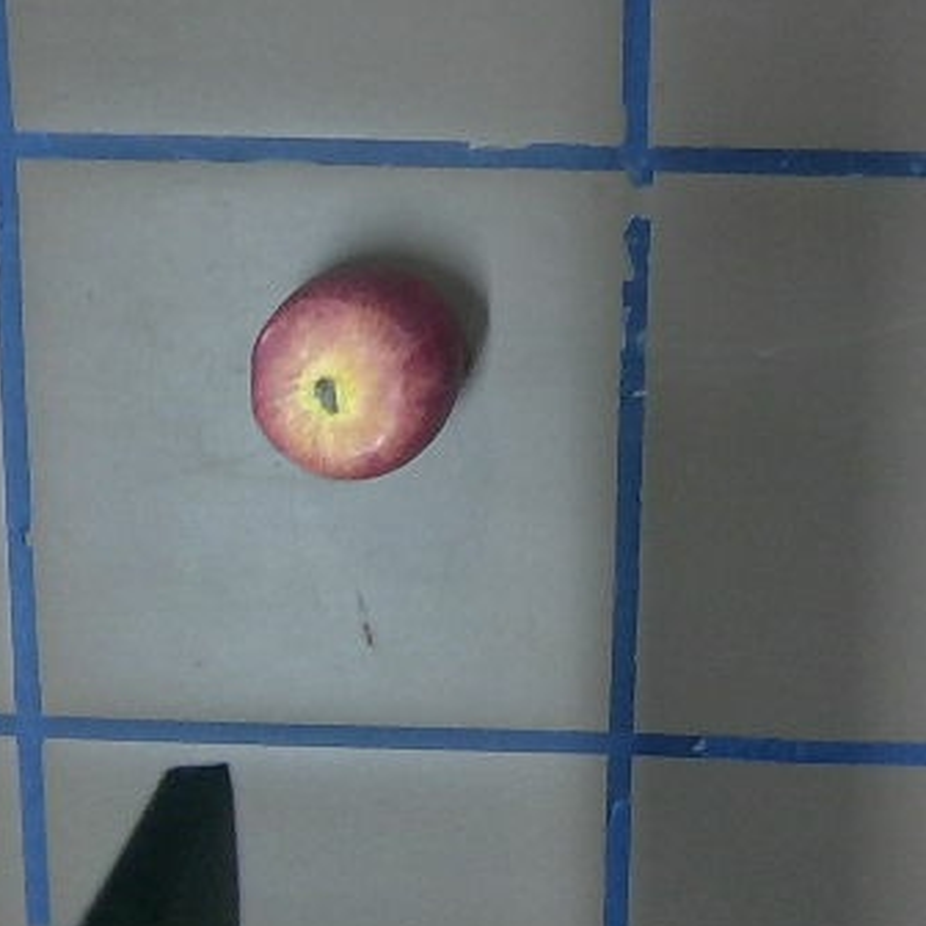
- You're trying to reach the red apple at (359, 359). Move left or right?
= left
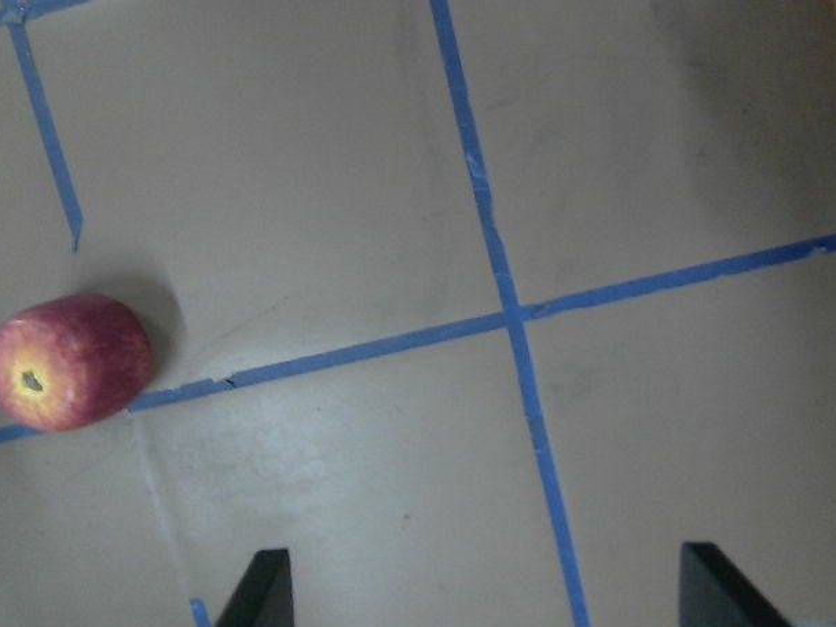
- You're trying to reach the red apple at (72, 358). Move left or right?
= left
